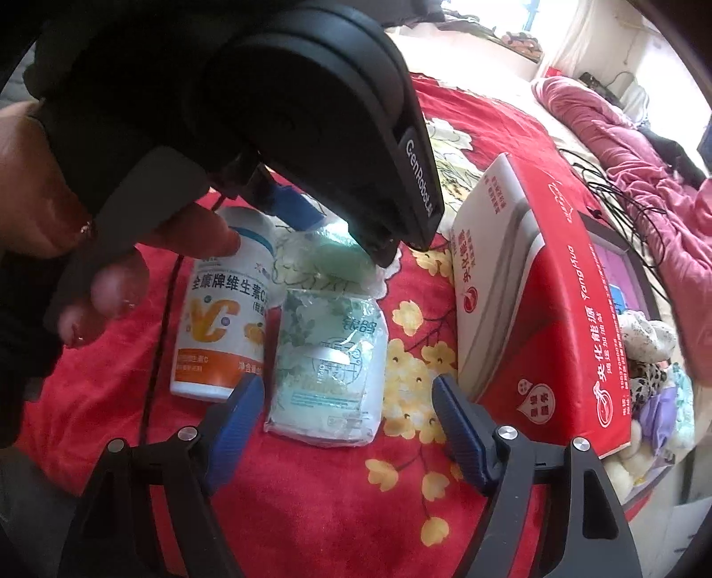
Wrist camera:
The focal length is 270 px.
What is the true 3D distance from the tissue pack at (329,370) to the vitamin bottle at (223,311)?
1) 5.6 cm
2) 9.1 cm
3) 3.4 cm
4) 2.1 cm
1)
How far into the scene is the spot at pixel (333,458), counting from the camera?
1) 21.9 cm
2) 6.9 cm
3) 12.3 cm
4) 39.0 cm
3)
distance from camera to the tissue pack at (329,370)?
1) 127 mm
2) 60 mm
1)
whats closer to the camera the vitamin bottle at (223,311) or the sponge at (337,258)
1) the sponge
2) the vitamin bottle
2)
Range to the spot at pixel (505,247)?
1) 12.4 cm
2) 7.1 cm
1)
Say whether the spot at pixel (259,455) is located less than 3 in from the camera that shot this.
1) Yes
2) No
2)
